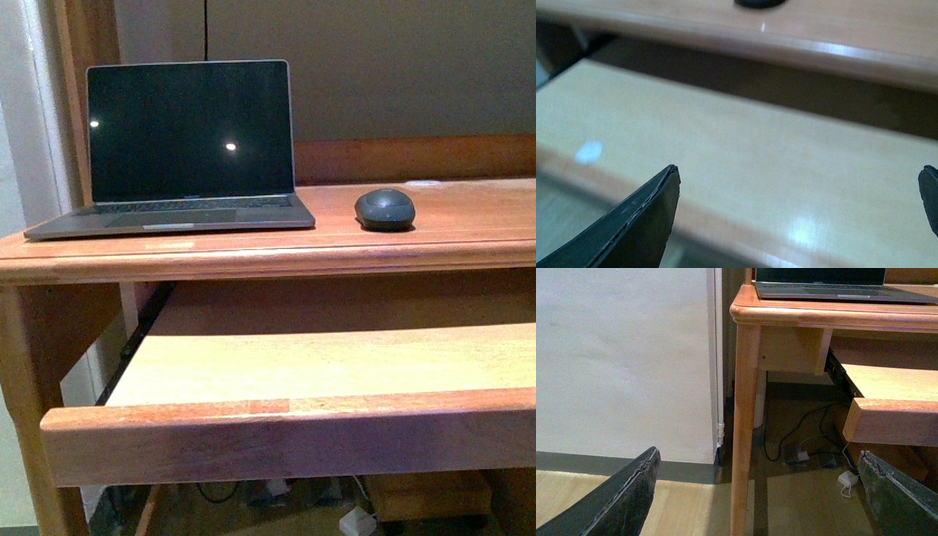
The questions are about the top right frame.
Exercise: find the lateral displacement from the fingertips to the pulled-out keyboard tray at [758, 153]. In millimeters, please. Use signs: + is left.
+21
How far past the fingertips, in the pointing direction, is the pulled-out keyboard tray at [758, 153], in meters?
0.136
